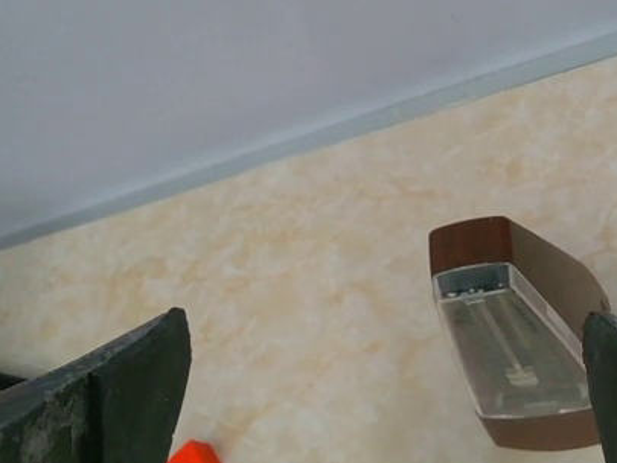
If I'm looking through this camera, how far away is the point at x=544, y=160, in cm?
Approx. 50.8 cm

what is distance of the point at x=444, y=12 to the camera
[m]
Approx. 0.526 m

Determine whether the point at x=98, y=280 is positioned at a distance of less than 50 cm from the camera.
No

